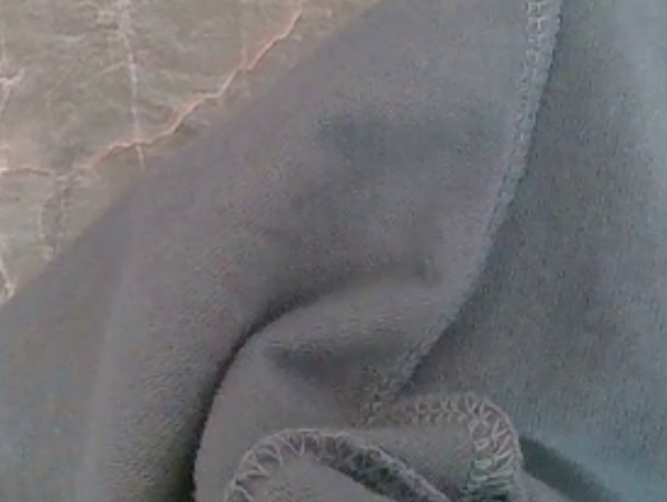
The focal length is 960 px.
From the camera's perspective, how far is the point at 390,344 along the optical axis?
14.0cm

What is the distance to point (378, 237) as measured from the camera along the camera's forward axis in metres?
0.146

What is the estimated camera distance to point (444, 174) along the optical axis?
148 mm

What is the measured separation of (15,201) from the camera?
0.535 feet

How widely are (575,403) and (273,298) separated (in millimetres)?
51

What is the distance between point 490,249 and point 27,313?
77 millimetres

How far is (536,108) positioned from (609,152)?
0.013 metres

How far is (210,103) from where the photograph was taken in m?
0.164

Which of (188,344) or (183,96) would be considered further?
(183,96)

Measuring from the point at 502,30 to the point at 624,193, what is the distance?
0.031 meters

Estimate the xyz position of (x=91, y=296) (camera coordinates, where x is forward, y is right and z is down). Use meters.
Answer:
(0.155, -0.040, 0.007)

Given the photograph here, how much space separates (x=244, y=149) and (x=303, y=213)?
1.5cm

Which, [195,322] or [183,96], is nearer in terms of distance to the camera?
[195,322]

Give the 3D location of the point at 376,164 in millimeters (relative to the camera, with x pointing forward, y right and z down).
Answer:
(146, 6, -13)

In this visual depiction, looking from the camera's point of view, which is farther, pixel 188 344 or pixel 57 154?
pixel 57 154

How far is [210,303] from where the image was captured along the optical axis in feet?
0.462

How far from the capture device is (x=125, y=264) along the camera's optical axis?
0.494 ft

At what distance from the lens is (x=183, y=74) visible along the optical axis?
0.163 meters

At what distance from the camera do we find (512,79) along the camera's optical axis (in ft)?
0.493

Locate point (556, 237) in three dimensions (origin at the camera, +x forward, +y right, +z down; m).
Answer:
(0.153, 0.034, -0.002)

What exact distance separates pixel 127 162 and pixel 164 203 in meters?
0.018
